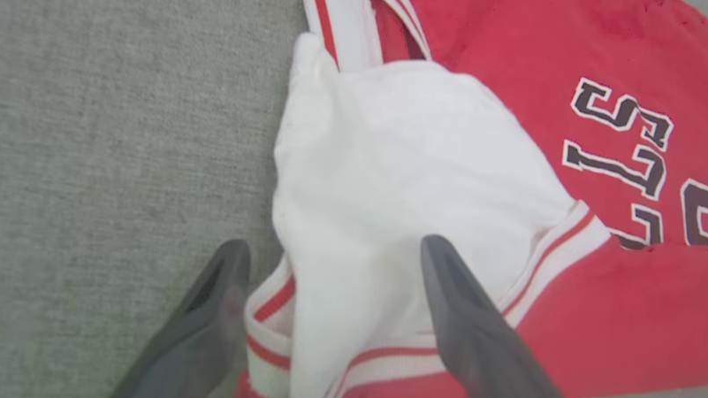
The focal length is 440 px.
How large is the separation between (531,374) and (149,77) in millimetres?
140

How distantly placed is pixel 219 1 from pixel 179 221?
0.084 m

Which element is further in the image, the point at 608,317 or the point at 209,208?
the point at 608,317

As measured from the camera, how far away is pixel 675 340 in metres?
0.188

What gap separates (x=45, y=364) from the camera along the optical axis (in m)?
0.114

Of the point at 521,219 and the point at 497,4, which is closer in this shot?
the point at 521,219

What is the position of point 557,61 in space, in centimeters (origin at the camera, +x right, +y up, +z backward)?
(9.8, 6.7, -21.1)

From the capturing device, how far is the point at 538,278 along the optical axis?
0.510ft

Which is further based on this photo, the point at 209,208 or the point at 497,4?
the point at 497,4

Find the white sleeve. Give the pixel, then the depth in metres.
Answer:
(394, 179), 0.141 metres

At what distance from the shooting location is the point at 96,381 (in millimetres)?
117

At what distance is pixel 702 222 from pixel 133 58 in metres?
0.273

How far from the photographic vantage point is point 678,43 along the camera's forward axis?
0.254 m

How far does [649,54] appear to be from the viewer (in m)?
0.245

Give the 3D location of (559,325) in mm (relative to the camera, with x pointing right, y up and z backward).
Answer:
(80, -49, -165)

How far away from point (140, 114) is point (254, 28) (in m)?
0.053

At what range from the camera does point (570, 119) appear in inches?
8.09

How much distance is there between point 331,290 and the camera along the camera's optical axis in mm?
122
